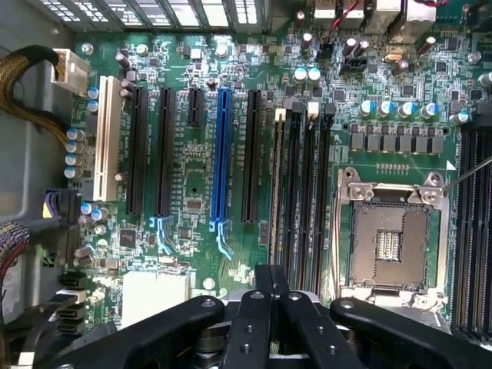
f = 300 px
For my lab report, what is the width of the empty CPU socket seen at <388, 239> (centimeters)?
It measures about 4.9 cm.
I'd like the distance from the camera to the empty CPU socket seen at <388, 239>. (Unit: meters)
It's roughly 0.204 m from the lens.
